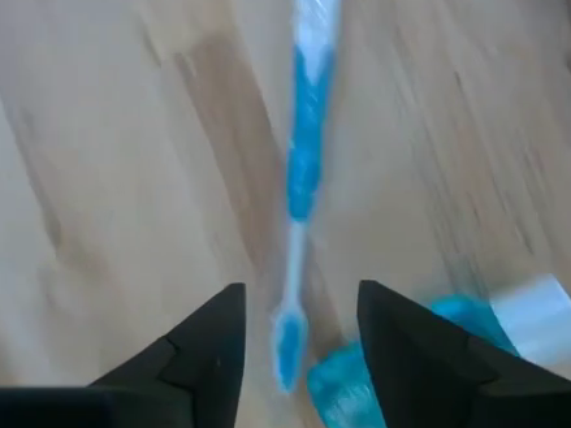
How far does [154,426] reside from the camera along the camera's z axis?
4.1cm

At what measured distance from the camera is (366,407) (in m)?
0.147

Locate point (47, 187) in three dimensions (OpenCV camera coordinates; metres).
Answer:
(-0.119, -0.013, 0.204)

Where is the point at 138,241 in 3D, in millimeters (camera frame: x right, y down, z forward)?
(-68, 13, 190)

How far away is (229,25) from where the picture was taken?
0.161 metres

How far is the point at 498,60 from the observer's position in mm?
134

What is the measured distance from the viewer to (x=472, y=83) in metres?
0.137

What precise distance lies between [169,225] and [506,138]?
0.133 m

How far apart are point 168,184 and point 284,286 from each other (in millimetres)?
66

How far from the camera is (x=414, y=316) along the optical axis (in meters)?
0.084

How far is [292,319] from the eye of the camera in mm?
166

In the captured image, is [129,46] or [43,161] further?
[43,161]

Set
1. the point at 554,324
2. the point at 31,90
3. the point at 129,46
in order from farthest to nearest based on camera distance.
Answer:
the point at 31,90 → the point at 129,46 → the point at 554,324

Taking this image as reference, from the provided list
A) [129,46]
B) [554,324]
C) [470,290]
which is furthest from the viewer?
[129,46]

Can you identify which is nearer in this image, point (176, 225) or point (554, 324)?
point (554, 324)

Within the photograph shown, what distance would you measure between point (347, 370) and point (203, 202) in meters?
0.087

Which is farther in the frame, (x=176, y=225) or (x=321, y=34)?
(x=176, y=225)

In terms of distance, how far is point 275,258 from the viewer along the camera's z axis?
0.169 m

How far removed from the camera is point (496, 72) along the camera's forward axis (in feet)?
0.441

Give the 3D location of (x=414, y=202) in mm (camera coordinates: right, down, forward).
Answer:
(44, -4, 148)

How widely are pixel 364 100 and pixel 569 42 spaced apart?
2.40 inches

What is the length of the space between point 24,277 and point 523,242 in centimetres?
23.4

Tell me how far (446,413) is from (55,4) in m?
0.218
